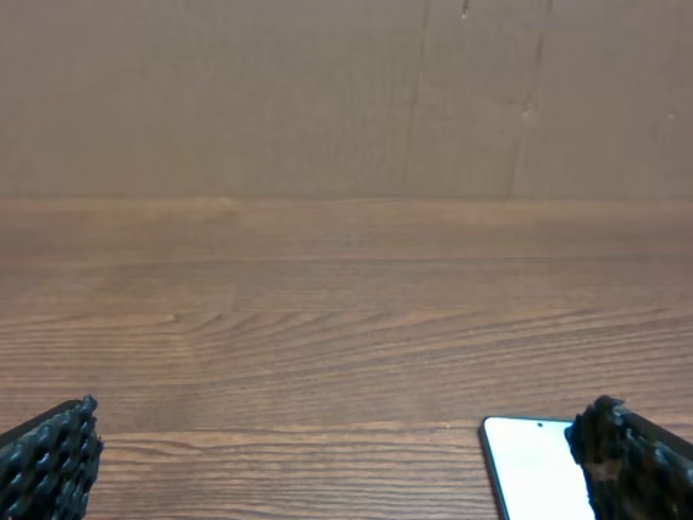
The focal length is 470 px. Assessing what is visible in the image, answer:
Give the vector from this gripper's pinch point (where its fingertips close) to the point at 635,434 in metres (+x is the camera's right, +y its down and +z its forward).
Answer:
(0.053, -0.006, -0.017)

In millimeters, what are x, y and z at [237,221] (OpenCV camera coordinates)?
(-128, -45, 544)

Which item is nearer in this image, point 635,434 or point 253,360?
point 635,434

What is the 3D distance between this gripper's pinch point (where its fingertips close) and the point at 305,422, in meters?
0.219

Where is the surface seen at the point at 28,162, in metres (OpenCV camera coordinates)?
(-0.395, -0.121, 0.558)

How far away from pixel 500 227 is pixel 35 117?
0.569m

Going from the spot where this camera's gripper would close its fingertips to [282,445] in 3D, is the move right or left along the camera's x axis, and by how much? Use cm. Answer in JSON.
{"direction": "left", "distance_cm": 3.4}

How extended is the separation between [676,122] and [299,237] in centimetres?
52.1

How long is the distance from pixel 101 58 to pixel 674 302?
0.645 metres

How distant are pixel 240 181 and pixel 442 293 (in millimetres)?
308

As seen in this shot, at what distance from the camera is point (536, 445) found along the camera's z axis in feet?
0.969

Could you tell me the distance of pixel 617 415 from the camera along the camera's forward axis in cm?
8.3

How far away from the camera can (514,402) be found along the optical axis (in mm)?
329

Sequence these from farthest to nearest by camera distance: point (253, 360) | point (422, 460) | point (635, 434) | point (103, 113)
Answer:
1. point (103, 113)
2. point (253, 360)
3. point (422, 460)
4. point (635, 434)

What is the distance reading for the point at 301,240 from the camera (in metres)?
0.514

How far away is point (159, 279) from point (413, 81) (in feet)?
1.219

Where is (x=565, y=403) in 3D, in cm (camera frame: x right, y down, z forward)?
(15.1, 10.0, 33.1)

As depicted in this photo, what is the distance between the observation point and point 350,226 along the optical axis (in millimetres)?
548

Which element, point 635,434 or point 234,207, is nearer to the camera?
point 635,434

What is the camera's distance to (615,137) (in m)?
0.631

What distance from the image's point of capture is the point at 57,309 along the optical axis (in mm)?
383

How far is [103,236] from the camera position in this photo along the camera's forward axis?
495 millimetres

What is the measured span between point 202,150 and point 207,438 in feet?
1.291

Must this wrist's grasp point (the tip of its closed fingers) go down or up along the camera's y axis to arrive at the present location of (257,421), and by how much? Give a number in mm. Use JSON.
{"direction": "down", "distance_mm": 70}

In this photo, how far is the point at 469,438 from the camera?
30.0cm

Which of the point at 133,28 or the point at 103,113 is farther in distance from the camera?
the point at 103,113

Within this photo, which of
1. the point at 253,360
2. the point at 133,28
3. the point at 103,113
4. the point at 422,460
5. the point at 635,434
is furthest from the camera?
the point at 103,113
